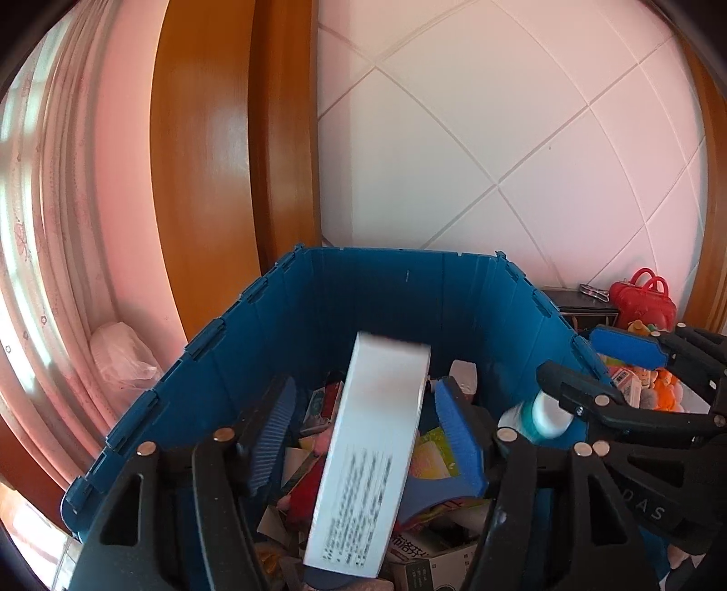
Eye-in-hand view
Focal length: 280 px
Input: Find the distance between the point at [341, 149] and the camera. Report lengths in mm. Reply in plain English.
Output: In camera coordinates, the point at [341, 149] has a depth of 562 millimetres.
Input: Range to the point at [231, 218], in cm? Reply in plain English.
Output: The point at [231, 218] lies at roughly 50.9 centimetres from the camera.
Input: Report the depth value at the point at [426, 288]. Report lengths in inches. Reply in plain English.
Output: The depth of the point at [426, 288] is 20.7 inches.
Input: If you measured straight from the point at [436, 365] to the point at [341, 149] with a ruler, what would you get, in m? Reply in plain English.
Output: As the crow flies, the point at [436, 365] to the point at [341, 149] is 0.530 metres.
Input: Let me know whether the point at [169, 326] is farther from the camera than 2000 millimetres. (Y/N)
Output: N
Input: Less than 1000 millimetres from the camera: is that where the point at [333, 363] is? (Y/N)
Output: Y
